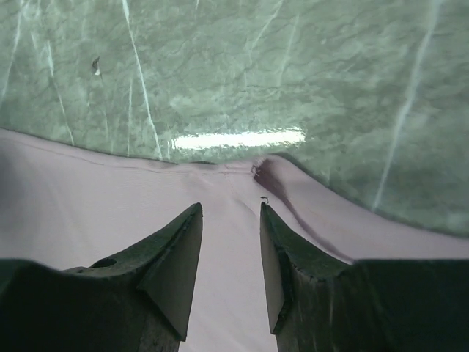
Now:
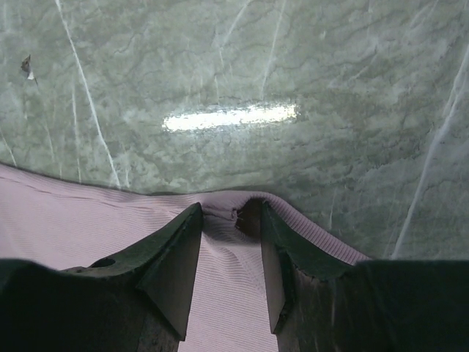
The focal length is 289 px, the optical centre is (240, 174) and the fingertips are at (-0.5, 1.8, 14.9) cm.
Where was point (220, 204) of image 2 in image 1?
[242, 165]
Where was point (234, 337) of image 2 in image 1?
[248, 283]
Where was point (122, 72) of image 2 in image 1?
[172, 68]
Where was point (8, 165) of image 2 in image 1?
[67, 144]
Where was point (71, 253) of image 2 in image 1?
[114, 215]
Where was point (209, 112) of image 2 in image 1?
[238, 97]
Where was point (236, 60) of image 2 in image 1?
[261, 59]
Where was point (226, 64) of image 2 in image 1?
[253, 62]
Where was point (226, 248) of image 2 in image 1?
[245, 204]
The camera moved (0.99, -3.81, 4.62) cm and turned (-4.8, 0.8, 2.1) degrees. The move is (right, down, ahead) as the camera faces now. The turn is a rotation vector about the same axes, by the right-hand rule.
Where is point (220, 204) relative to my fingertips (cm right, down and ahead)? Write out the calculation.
In image 1: (242, 165)
Lens distortion: small
Without the rotation = (242, 165) rotated by (4.8, -0.8, -2.1) degrees = (237, 141)
Disparity in y = 141 - 204 = -63 px
Pixels from centre = 141 - 174 = -33 px
Depth = (focal length * move down - pixels from centre * move ahead) / disparity = (289 * (-3.81) - (-33) * 4.62) / (-63) = (-1101.09 - (-152.46)) / (-63) = -948.63 / (-63) = 15.1 cm
Right of the camera = (x - centre x) * depth / focal length = (220 - 240) * 15.1 / 289 = -1.0 cm
Down from the camera = (y - centre y) * depth / focal length = (204 - 174) * 15.1 / 289 = 1.6 cm
From the fingertips = (right, down, depth) - fingertips = (-1.0, 1.6, 15.1) - (-0.5, 1.8, 14.9) = (-0.5, -0.2, 0.2) cm
Between the fingers? yes
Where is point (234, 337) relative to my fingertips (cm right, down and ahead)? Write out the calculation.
In image 1: (248, 283)
Lens distortion: small
Without the rotation = (248, 283) rotated by (4.8, -0.8, -2.1) degrees = (247, 256)
Disparity in y = 256 - 337 = -81 px
Pixels from centre = 256 - 174 = 82 px
Depth = (focal length * move down - pixels from centre * move ahead) / disparity = (289 * (-3.81) - 82 * 4.62) / (-81) = (-1101.09 - 378.84) / (-81) = -1479.93 / (-81) = 18.3 cm
Right of the camera = (x - centre x) * depth / focal length = (234 - 240) * 18.3 / 289 = -0.4 cm
Down from the camera = (y - centre y) * depth / focal length = (337 - 174) * 18.3 / 289 = 10.3 cm
From the fingertips = (right, down, depth) - fingertips = (-0.4, 10.3, 18.3) - (-0.5, 1.8, 14.9) = (0.1, 8.5, 3.4) cm
Between the fingers? no
